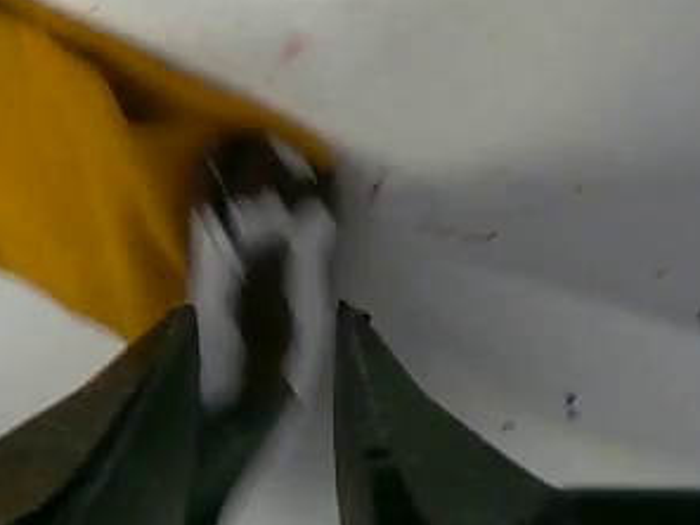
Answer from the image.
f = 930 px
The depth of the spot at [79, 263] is 8.2 inches.
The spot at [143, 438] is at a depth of 3.8 inches.
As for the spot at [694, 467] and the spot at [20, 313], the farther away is the spot at [20, 313].
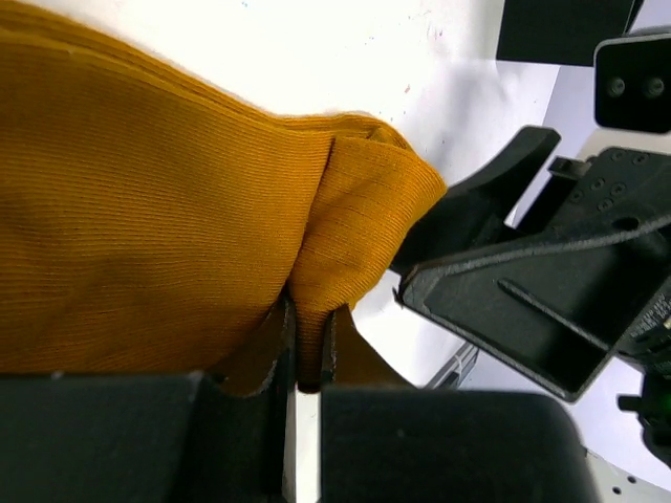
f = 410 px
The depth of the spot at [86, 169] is 3.2 inches.
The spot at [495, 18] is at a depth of 10.9 inches.
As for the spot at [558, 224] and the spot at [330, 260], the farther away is the spot at [558, 224].
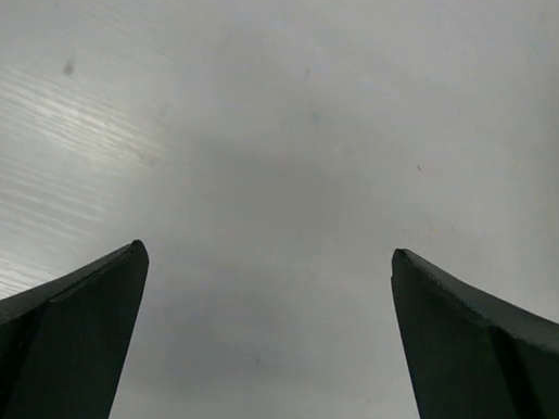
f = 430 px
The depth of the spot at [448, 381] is 3.8 inches.
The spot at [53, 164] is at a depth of 10.7 inches.
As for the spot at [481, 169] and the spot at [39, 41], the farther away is the spot at [481, 169].
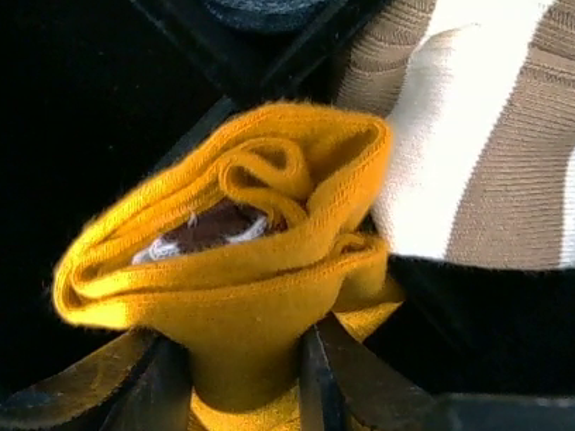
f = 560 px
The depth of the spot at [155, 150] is 6.5 inches.
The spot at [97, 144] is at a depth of 6.5 inches.
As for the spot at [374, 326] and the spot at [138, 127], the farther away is the spot at [138, 127].
